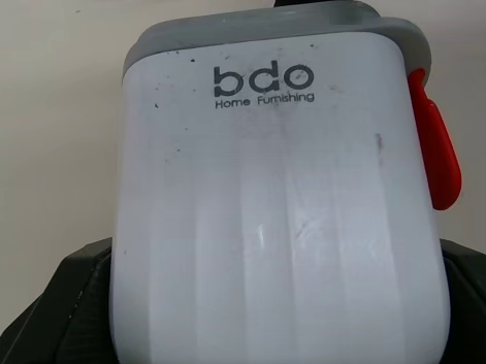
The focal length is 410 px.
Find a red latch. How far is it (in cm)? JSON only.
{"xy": [442, 166], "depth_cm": 8.5}
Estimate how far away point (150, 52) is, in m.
0.088
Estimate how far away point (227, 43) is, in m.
0.085
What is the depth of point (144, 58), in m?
0.088
